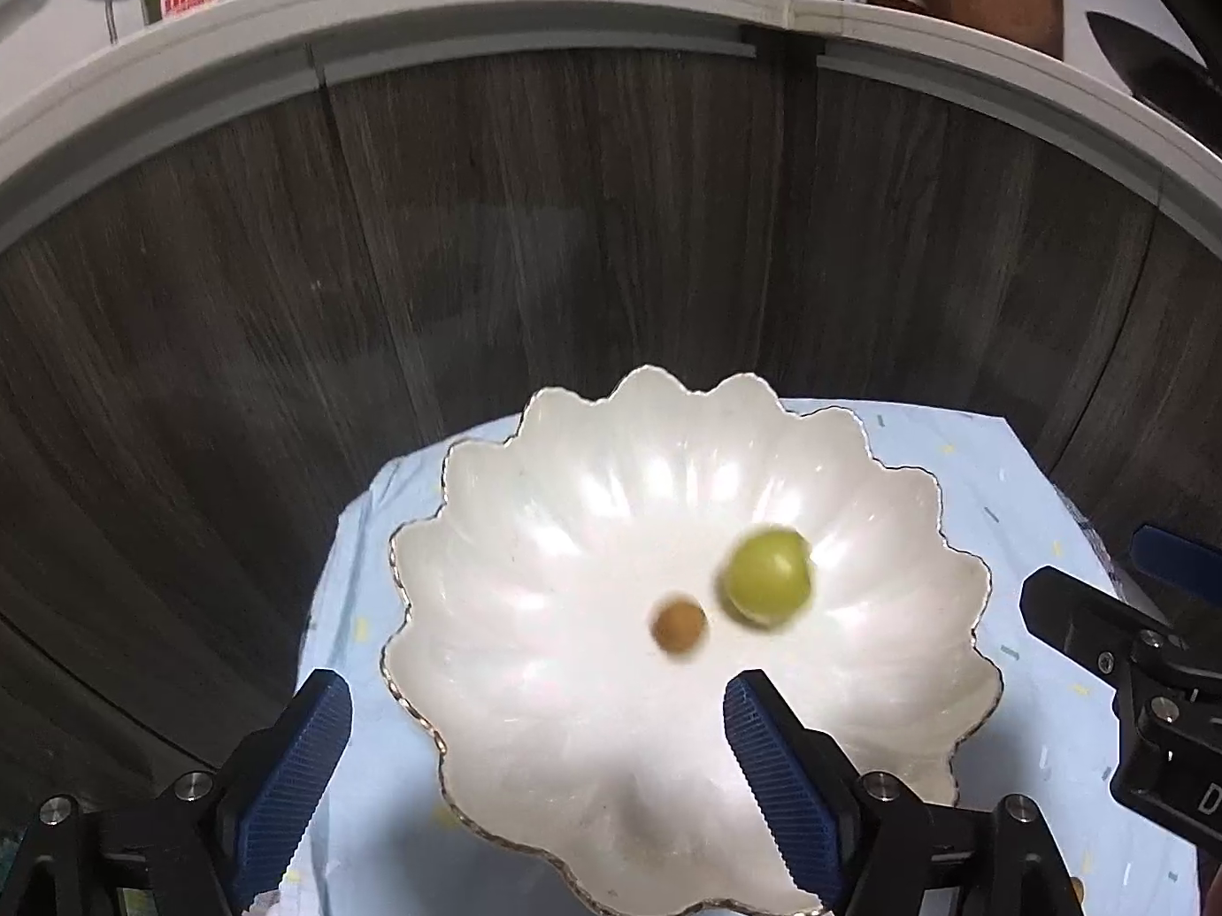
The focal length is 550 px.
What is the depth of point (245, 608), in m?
0.430
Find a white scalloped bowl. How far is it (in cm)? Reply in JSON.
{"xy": [585, 749], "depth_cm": 23.2}
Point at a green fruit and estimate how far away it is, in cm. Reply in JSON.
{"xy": [766, 585], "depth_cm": 24.6}
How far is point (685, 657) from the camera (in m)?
0.261
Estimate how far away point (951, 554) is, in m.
0.217
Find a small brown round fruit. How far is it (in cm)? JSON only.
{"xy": [678, 625], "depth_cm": 26.2}
